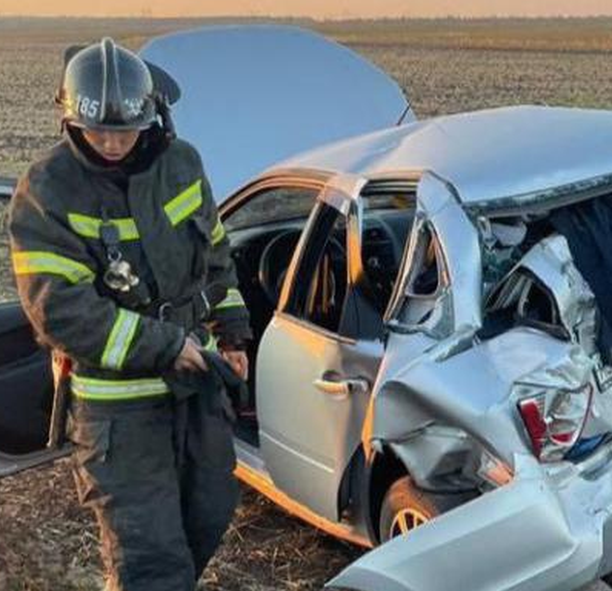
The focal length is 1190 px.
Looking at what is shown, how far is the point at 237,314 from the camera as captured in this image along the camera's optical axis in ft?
12.7

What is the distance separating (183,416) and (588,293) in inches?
49.5

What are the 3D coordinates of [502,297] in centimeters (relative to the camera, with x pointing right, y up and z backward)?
(59, -1, -357)

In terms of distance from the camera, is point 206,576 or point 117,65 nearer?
point 117,65

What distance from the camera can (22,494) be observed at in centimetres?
515

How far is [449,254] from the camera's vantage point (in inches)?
136

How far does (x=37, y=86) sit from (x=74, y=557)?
34.0 meters

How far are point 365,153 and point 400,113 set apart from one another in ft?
7.54

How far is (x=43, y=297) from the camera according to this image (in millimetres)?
3246

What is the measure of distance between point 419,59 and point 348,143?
49339 mm

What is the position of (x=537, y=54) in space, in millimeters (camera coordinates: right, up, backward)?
(10612, 11035, -55059)

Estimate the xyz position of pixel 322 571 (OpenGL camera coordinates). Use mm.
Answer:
(59, -1015, -4369)

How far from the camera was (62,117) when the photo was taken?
3434 millimetres

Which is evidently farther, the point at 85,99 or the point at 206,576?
the point at 206,576

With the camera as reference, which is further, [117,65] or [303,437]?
[303,437]

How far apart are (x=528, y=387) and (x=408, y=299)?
48 centimetres

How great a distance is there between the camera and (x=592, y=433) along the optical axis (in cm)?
342

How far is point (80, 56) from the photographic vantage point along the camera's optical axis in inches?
136

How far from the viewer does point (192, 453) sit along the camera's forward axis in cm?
367

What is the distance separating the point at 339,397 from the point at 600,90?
28205 millimetres

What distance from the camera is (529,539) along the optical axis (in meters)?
3.23
